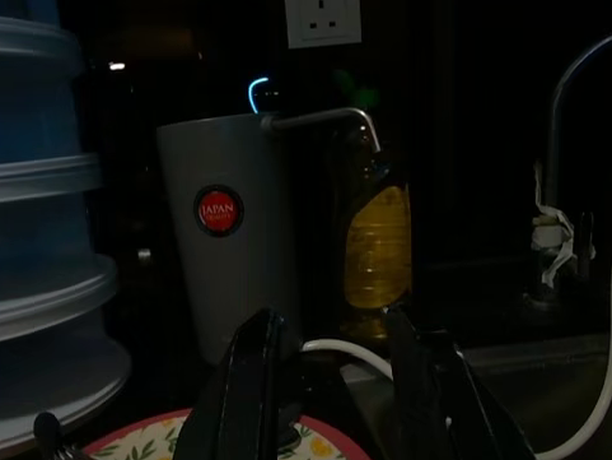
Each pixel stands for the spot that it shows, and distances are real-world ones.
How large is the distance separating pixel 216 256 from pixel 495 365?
0.31 metres

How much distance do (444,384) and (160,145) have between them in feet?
1.46

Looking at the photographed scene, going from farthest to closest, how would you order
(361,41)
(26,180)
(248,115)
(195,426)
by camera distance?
(361,41), (248,115), (26,180), (195,426)

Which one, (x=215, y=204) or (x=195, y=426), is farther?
(x=215, y=204)

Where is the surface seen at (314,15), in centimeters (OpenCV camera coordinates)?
(0.9, -23.4, 57.5)

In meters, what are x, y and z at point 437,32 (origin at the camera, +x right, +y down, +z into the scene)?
(0.149, -0.224, 0.602)

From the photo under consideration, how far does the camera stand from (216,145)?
0.46 m

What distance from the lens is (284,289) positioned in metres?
0.51

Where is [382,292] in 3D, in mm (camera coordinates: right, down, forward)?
(85, 70, 576)

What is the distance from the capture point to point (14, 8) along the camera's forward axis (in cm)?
46.3

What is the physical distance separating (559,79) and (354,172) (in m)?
0.24

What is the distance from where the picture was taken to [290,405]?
40.0cm

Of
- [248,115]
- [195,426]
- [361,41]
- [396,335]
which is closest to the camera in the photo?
[195,426]

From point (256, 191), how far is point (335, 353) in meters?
0.19

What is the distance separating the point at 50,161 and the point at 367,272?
0.34 metres

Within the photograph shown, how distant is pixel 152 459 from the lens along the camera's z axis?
0.36m

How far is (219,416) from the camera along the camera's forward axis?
0.07 meters

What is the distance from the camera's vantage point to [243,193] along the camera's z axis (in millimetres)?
473

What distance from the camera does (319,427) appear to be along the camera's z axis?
1.219 feet

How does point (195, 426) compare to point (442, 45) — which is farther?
point (442, 45)

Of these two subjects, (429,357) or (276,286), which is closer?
(429,357)

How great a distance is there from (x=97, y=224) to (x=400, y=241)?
33.3cm

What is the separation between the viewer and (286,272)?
0.52 metres
